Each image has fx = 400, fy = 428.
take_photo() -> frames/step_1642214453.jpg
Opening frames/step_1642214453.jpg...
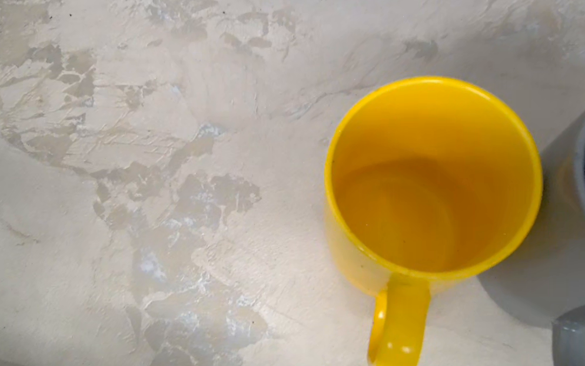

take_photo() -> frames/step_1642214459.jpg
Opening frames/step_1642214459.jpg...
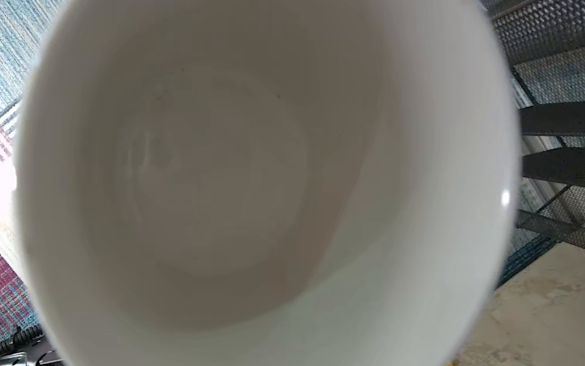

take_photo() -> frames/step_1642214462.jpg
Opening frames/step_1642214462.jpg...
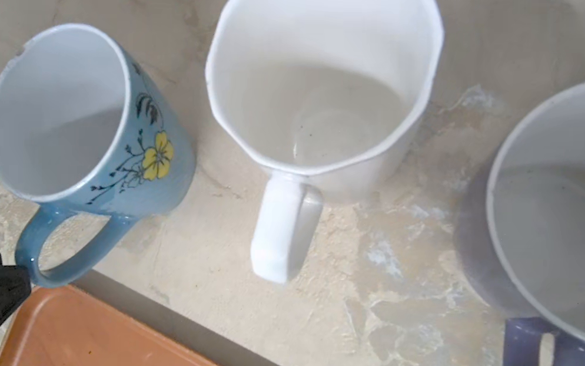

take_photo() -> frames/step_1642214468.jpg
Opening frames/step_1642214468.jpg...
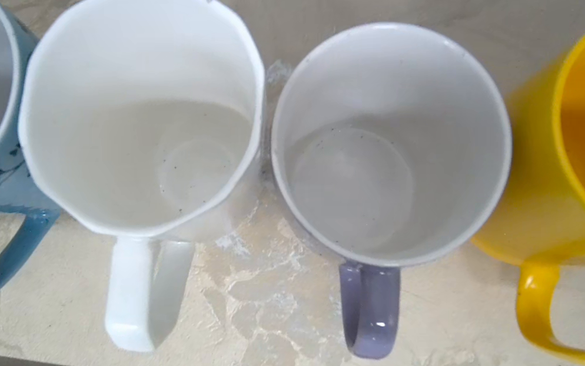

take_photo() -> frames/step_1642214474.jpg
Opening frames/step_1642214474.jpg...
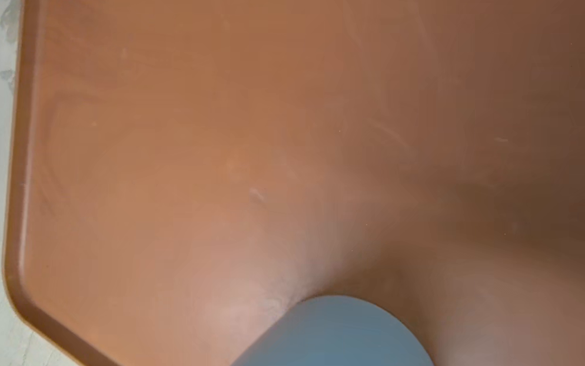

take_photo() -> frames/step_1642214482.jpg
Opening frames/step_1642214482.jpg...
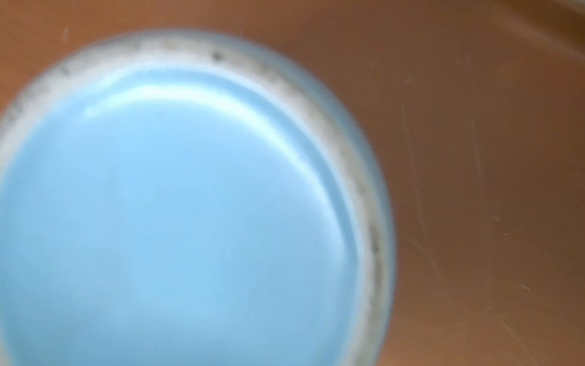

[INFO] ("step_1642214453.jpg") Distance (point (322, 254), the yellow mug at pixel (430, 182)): 76 mm.
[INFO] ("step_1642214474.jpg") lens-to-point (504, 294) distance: 159 mm.
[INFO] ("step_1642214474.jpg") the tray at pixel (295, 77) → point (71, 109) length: 157 mm.
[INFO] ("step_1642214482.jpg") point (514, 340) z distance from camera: 159 mm.
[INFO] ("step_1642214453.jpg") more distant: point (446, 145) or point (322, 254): Point (322, 254).
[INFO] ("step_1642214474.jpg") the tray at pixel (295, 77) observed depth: 188 mm.
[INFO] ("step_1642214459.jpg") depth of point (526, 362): 537 mm.
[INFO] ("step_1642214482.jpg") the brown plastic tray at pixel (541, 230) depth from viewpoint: 159 mm.
